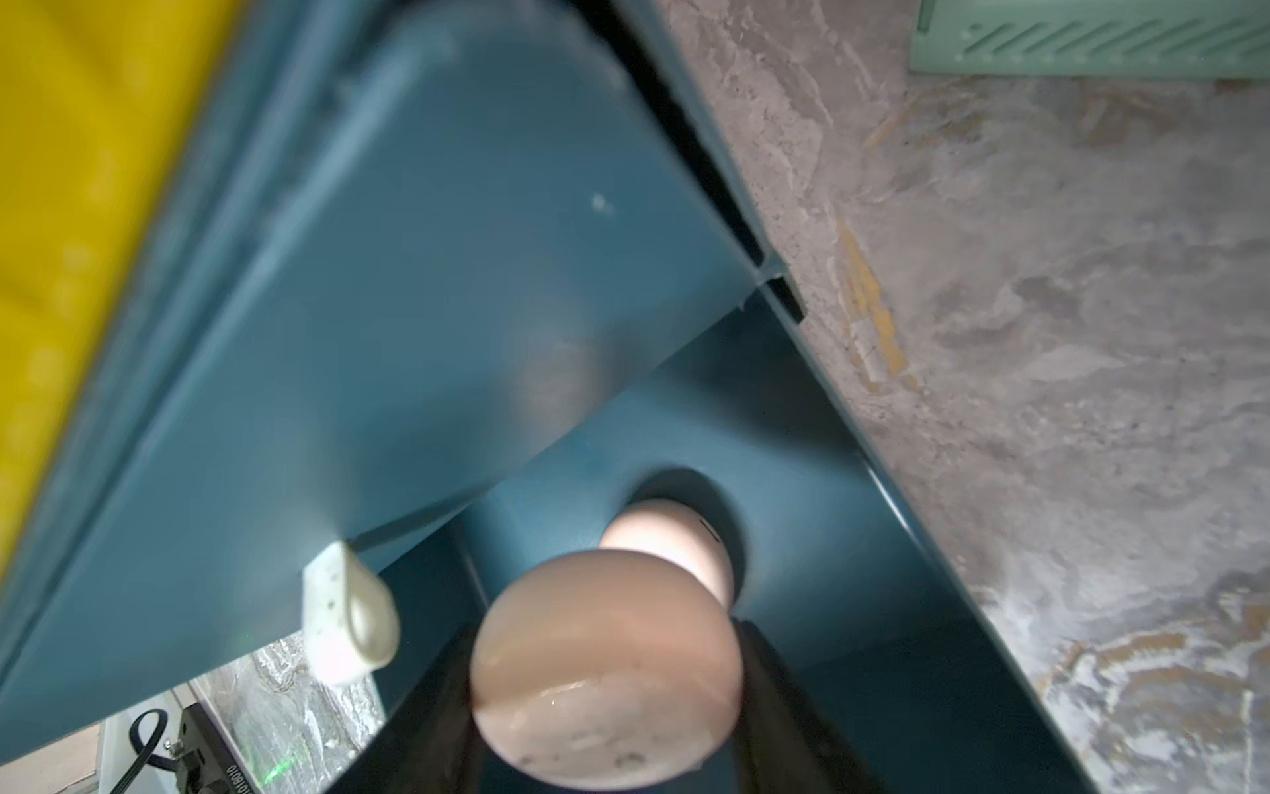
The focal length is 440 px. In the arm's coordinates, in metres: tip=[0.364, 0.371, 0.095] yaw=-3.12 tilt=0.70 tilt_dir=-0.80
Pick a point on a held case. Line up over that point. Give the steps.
Held case: pixel (604, 670)
Going straight down, the gripper lands at: (612, 644)
Error right in the image: about 0.010 m
Error up in the image: about 0.007 m (measured parallel to the ground, though from here the point appears below the landing spot)
Image right, in the arm's axes = (cos(yaw), sin(yaw)) = (cos(-3.12), sin(-3.12)) = (-1.000, -0.022)
Image up, in the arm's axes = (-sin(yaw), cos(yaw)) = (0.022, -1.000)
Move = error right * image right + error up * image up = 0.010 * (-1.000, -0.022) + 0.007 * (0.022, -1.000) = (-0.010, -0.007) m
Target = tip + move = (0.364, 0.371) + (-0.010, -0.007) = (0.354, 0.364) m
Distance to move = sqrt((-0.010)^2 + (-0.007)^2) = 0.012 m
Lined up to begin with (within 0.02 m)? 0.012 < 0.02, so yes
